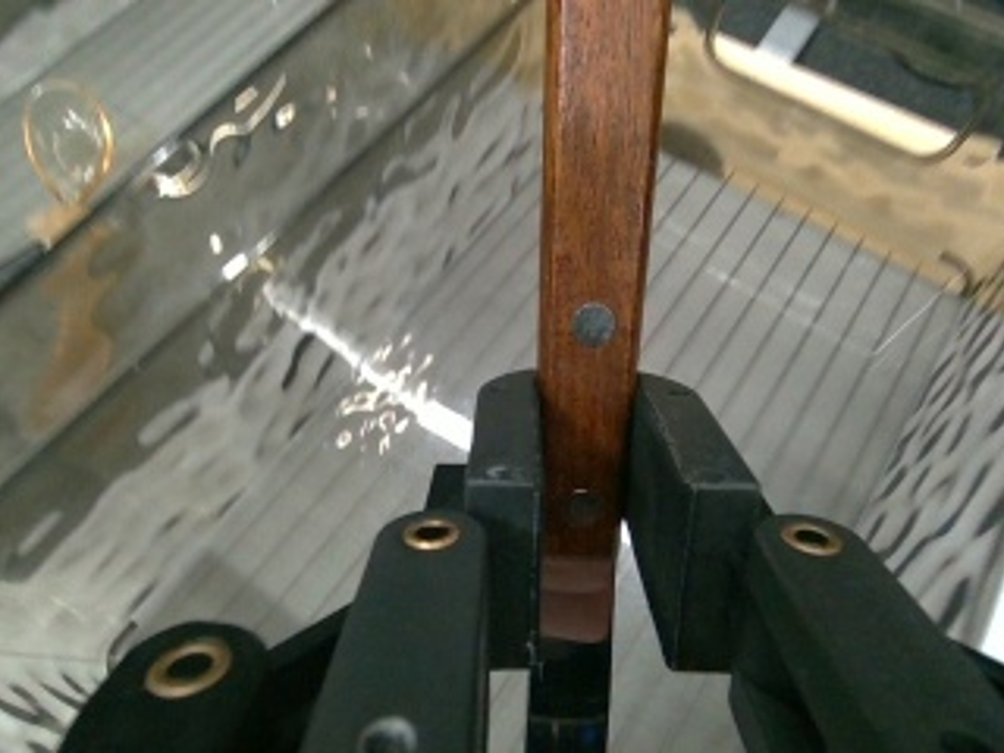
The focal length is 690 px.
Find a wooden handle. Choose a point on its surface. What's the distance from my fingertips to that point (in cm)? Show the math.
Where the fingertips would meet: pixel (567, 416), depth ≈ 11.2 cm
Wooden handle: pixel (603, 32), depth ≈ 7.5 cm
Forward = object depth - fingertip depth = 7.5 - 11.2 = -3.7 cm
Right of the fingertips ≈ 0.1 cm
Down from the fingertips ≈ -4.4 cm
Total distance = sqrt(forward^2 + right^2 + down^2) = sqrt((-3.7)^2 + 0.1^2 + (-4.4)^2) = 5.7 cm
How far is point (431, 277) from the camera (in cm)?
22.5
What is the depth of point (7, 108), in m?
0.257
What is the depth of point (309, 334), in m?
0.216
